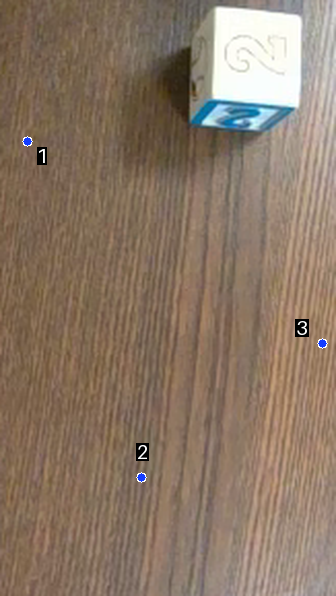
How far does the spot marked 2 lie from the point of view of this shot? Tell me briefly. Looking through the camera, the spot marked 2 is about 23.2 centimeters away.
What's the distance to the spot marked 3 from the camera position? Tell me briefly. The distance between the lens and the spot marked 3 is 24.7 centimeters.
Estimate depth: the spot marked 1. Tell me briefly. The spot marked 1 lies at roughly 22.8 centimeters from the camera.
